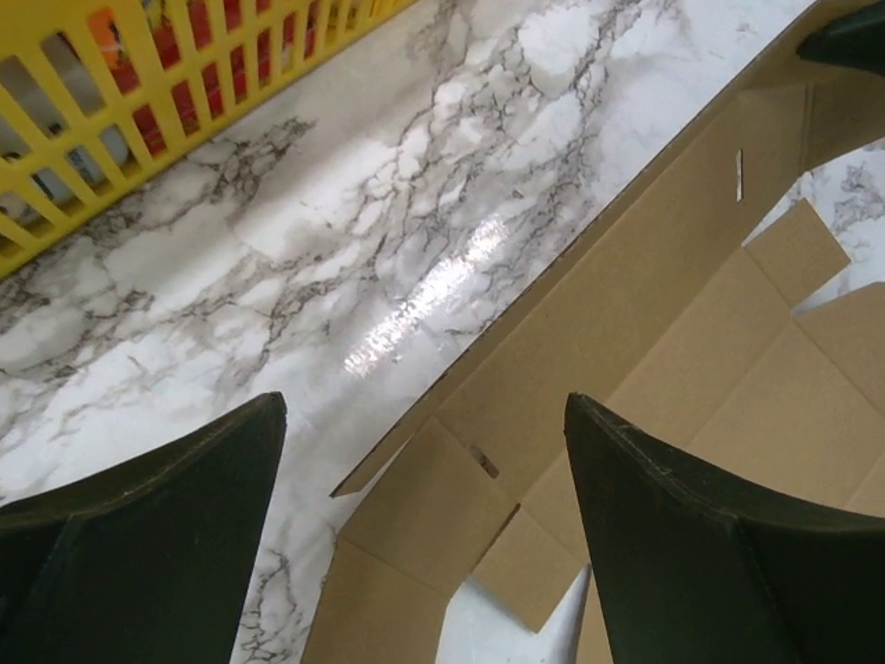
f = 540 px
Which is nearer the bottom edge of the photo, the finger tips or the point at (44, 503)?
The point at (44, 503)
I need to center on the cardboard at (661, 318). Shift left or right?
Right
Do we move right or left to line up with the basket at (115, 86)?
Left
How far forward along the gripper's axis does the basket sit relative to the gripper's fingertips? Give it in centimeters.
10.6 centimeters
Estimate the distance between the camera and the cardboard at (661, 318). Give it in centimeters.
26.9 centimeters
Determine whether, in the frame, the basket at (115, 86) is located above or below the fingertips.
Above
